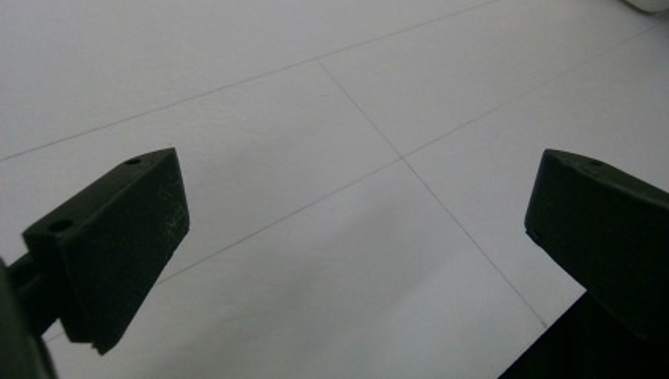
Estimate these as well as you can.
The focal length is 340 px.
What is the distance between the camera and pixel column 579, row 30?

292mm

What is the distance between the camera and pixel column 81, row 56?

201mm

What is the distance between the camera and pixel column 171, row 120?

187mm

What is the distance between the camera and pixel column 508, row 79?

245mm

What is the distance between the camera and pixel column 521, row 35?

276mm

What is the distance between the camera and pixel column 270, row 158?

183mm

